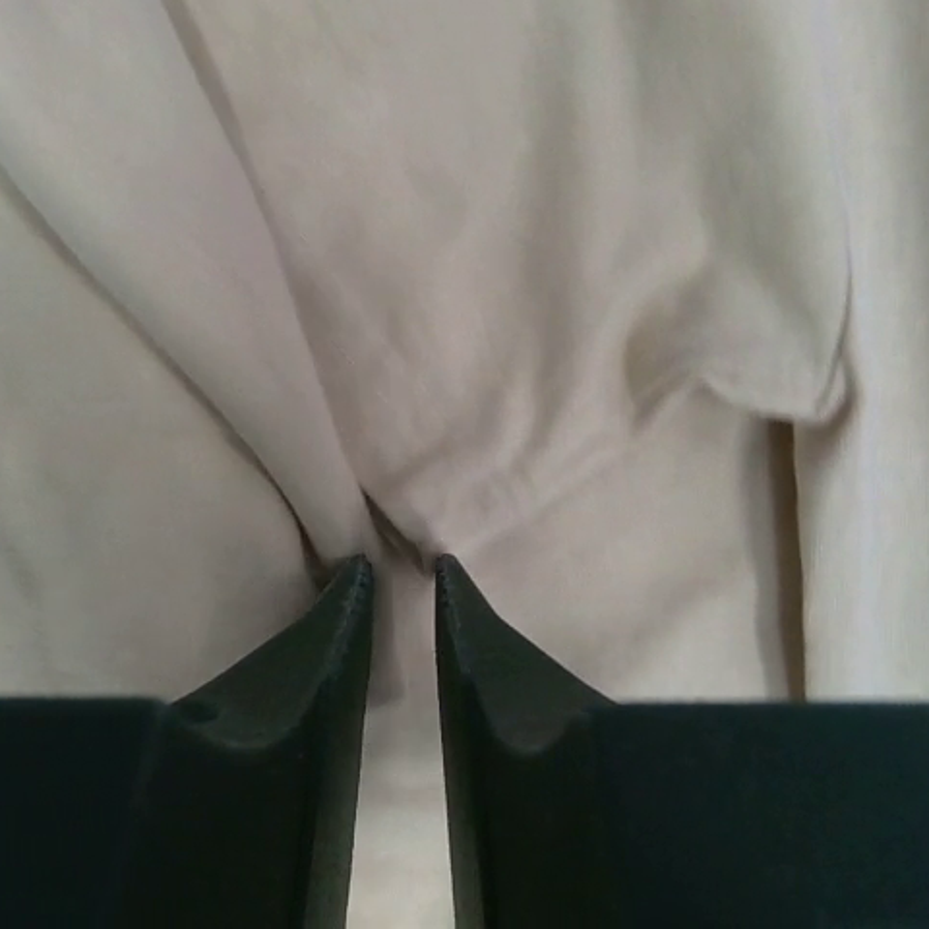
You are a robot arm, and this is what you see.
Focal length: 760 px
To reach the tan cloth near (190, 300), the hand has to go left.
From the lens, the tan cloth is about 0.125 meters away.
